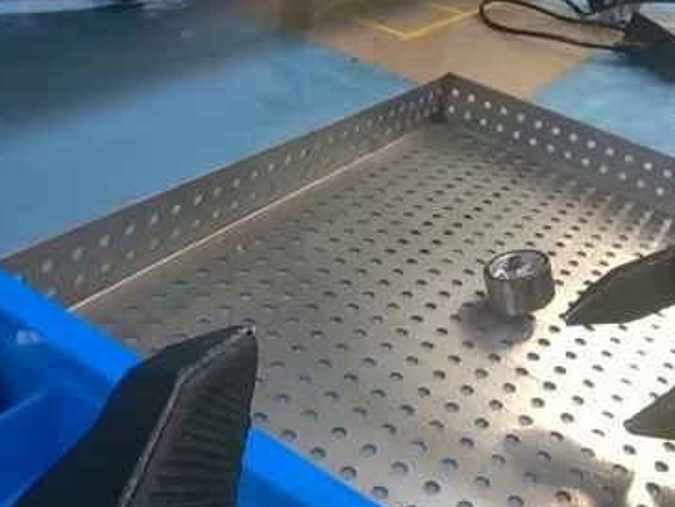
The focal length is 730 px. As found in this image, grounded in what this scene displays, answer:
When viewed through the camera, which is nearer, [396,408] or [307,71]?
[396,408]

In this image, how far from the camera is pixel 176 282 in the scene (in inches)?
15.03

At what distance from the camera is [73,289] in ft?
1.159

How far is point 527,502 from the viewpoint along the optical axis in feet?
0.925

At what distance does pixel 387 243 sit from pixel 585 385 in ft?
0.483

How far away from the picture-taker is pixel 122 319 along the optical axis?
1.153 ft

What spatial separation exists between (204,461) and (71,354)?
18.3cm

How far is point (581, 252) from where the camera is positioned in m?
0.460

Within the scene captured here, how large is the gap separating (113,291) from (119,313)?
0.019 m

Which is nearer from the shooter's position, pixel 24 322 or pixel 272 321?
pixel 24 322

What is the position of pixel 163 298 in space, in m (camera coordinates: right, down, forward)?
(-0.086, 0.023, 0.368)

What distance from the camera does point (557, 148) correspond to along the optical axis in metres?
0.568

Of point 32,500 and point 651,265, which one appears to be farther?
point 651,265

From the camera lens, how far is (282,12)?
2.664 feet

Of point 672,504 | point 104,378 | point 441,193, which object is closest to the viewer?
point 104,378

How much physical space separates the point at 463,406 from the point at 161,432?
0.874 feet

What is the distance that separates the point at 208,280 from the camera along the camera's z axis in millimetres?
387

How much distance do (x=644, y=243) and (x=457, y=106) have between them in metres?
0.201

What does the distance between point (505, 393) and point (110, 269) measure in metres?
0.201

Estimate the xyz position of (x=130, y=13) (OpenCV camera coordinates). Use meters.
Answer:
(-0.202, -0.234, 0.741)

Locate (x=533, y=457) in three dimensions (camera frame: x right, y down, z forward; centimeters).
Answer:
(8.3, 8.8, 30.3)

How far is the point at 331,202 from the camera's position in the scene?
475mm

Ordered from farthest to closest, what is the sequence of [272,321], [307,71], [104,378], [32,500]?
[307,71]
[272,321]
[104,378]
[32,500]
